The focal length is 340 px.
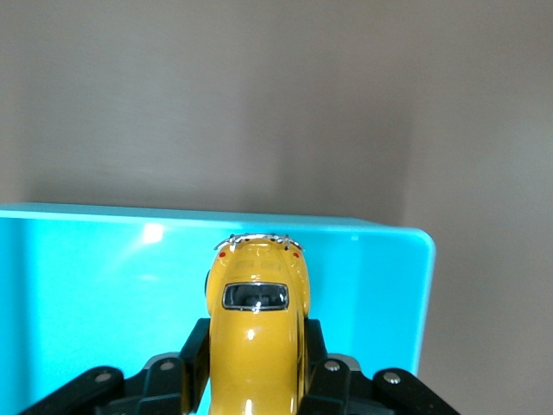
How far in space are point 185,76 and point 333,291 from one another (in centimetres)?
22.1

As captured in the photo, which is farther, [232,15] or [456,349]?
[456,349]

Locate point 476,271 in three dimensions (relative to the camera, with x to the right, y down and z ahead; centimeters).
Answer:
(19.0, 5.9, 32.1)

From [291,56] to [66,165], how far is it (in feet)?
0.666

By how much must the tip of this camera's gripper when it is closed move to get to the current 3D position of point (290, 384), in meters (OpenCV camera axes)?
(0.015, 0.005, -0.035)

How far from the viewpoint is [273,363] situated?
128 millimetres

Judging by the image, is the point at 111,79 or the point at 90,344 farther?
the point at 90,344

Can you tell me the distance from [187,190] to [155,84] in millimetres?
88

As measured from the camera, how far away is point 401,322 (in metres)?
0.240

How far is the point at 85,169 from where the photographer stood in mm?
268

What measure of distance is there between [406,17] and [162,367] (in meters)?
0.312

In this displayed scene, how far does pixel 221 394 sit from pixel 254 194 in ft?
0.595

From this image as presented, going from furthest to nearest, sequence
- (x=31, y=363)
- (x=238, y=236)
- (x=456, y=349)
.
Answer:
(x=456, y=349), (x=31, y=363), (x=238, y=236)

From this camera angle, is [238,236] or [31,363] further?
[31,363]

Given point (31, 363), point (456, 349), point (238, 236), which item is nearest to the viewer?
point (238, 236)

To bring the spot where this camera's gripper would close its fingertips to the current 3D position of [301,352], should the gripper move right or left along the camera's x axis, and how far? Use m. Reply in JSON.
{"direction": "right", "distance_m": 0.019}

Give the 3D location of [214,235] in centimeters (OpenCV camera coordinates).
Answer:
(-5.4, 2.1, 28.3)

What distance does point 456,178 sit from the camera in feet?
1.006

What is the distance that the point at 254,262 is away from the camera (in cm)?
14.9

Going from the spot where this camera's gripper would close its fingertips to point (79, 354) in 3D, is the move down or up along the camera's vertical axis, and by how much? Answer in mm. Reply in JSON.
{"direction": "down", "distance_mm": 60}

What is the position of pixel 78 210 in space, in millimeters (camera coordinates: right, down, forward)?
(-123, 0, 204)

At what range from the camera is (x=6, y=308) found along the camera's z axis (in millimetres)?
256

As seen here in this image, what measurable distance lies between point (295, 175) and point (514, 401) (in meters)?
0.329

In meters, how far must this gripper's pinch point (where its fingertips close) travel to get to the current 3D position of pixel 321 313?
0.147

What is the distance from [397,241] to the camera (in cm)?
24.5

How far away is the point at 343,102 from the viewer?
285mm

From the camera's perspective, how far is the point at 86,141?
0.872 feet
